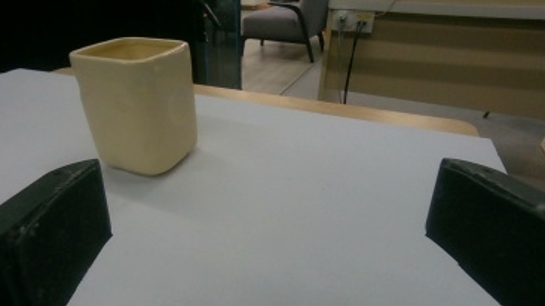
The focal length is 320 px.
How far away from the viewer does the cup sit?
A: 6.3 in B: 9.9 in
B
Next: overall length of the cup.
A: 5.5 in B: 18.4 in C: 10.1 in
A
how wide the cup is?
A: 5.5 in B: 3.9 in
B
